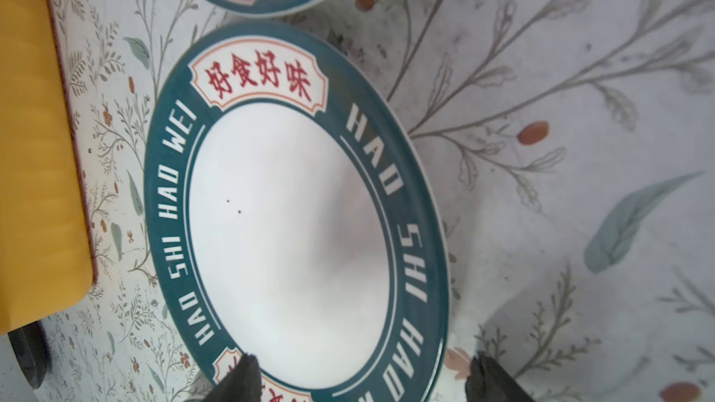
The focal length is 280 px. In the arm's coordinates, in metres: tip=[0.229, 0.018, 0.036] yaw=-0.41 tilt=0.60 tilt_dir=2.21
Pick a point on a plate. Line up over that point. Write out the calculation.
Plate: at (297, 239)
Going straight down, the gripper lands at: (390, 343)
Error right in the picture ≈ -0.049 m
Error up in the picture ≈ 0.032 m
Picture right, in the arm's axes = (cos(yaw), sin(yaw)) = (cos(-0.41), sin(-0.41)) = (0.917, -0.399)
Picture up, in the arm's axes = (-sin(yaw), cos(yaw)) = (0.399, 0.917)
Move = error right * picture right + error up * picture up = -0.049 * (0.917, -0.399) + 0.032 * (0.399, 0.917) = (-0.032, 0.049) m
Target = tip + move = (0.229, 0.018) + (-0.032, 0.049) = (0.197, 0.067) m
Distance to move = sqrt((-0.032)^2 + 0.049^2) = 0.059 m
Lined up to begin with (within 0.02 m)? 0.059 >= 0.02, so no
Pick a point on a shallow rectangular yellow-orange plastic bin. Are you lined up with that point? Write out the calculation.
Shallow rectangular yellow-orange plastic bin: at (43, 257)
Going straight down, the gripper lands at: (390, 343)
Error right in the picture ≈ -0.304 m
Error up in the picture ≈ -0.008 m (measured in the arm's xy plane; from this camera angle, the point appears above the landing spot)
Picture right, in the arm's axes = (cos(yaw), sin(yaw)) = (cos(-0.41), sin(-0.41)) = (0.917, -0.399)
Picture up, in the arm's axes = (-sin(yaw), cos(yaw)) = (0.399, 0.917)
Move = error right * picture right + error up * picture up = -0.304 * (0.917, -0.399) + (-0.008) * (0.399, 0.917) = (-0.282, 0.114) m
Target = tip + move = (0.229, 0.018) + (-0.282, 0.114) = (-0.053, 0.132) m
Distance to move = sqrt((-0.282)^2 + 0.114^2) = 0.304 m
Lined up (within 0.02 m)? 0.304 >= 0.02, so no
